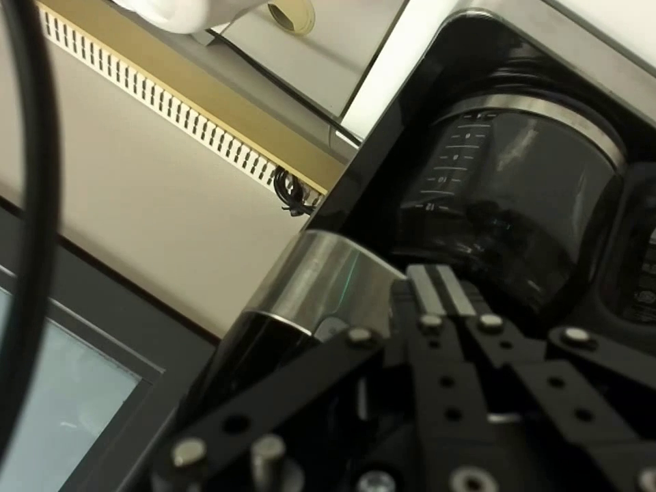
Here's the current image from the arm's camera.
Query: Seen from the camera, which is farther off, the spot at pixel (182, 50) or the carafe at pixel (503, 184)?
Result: The spot at pixel (182, 50)
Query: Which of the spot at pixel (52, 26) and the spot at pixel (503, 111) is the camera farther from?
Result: The spot at pixel (52, 26)
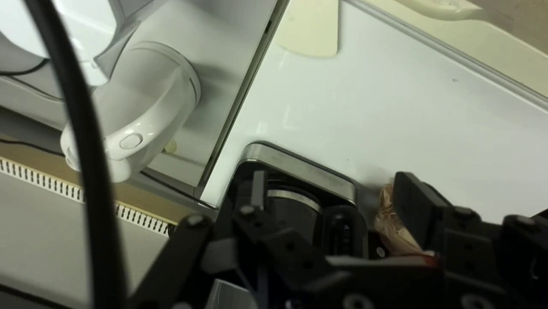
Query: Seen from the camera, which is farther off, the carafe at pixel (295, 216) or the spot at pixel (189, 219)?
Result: The carafe at pixel (295, 216)
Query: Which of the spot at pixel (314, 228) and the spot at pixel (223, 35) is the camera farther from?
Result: The spot at pixel (223, 35)
